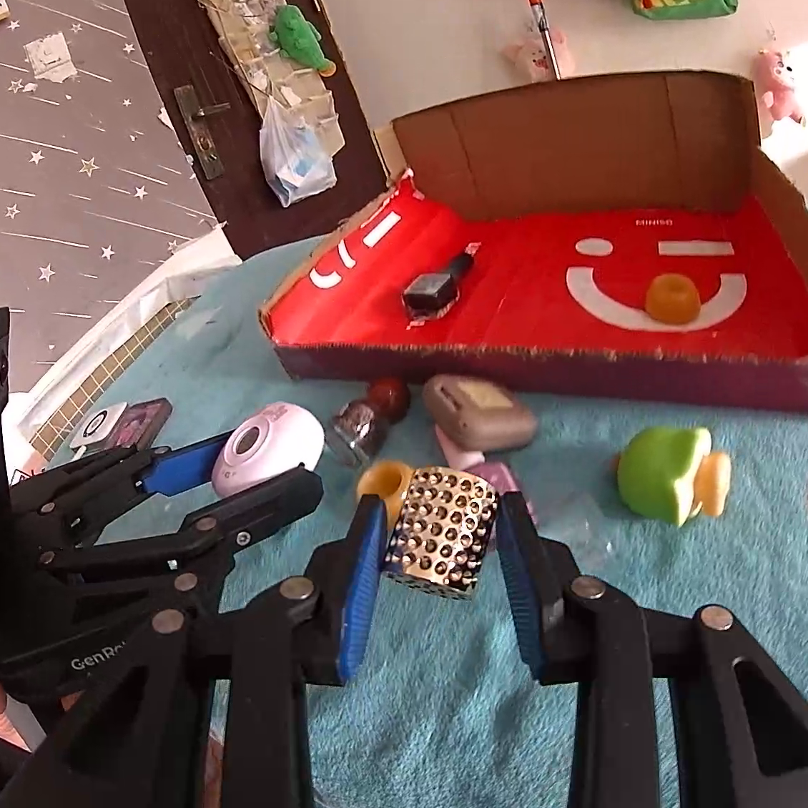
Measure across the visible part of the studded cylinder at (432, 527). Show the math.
Real span ≈ 2.4 cm
Edge pixels: (399, 518), (487, 544)
Span in the image = √((487 - 399)² + (544 - 518)²) = 92 px
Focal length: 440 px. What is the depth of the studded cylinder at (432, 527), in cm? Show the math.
Distance = focal length · real span / span in the image = 440 · 2.4 / 92 = 11.5 cm
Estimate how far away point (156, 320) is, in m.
0.711
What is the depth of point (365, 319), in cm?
33.9
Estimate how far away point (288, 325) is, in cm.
30.9
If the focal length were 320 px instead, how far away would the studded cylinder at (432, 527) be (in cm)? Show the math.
Distance = focal length · real span / span in the image = 320 · 2.4 / 92 = 8.3 cm
